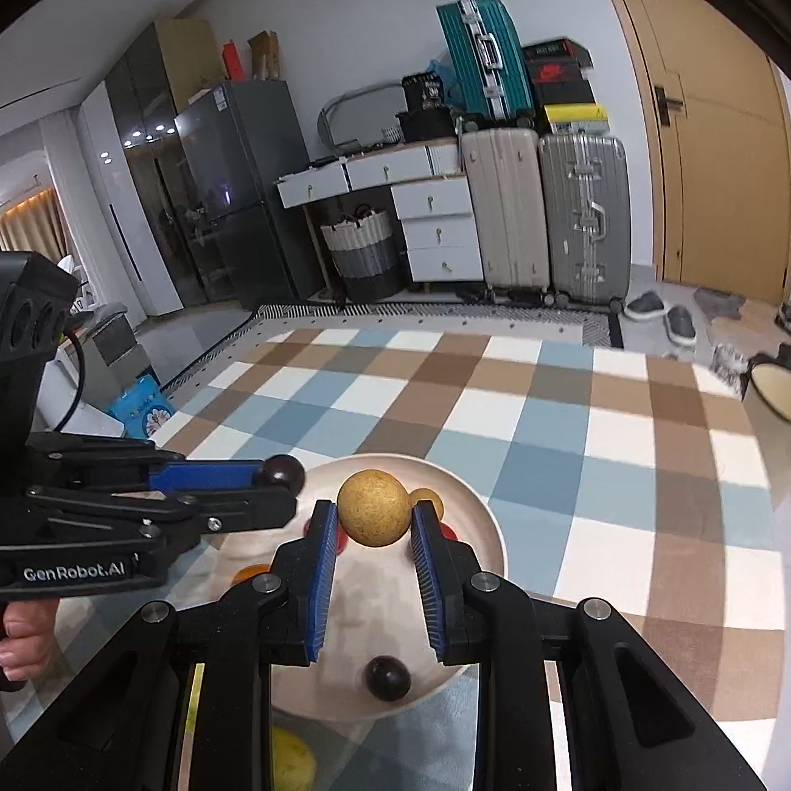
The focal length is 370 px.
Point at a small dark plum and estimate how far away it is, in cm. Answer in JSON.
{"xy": [386, 679], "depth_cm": 16.0}
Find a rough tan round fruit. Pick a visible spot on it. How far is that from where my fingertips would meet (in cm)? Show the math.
Where the fingertips would meet: at (375, 524), depth ≈ 12.9 cm
Rough tan round fruit: at (373, 508), depth ≈ 11.6 cm
Forward = object depth − fingertip depth = 11.6 − 12.9 = -1.3 cm
Right of the fingertips ≈ -0.1 cm
Down from the fingertips ≈ -0.9 cm
Total distance = √(forward² + right² + down²) = √((-1.3)² + (-0.1)² + (-0.9)²) = 1.6 cm
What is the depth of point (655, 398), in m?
0.297
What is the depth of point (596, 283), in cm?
125.9
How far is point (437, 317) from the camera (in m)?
1.572
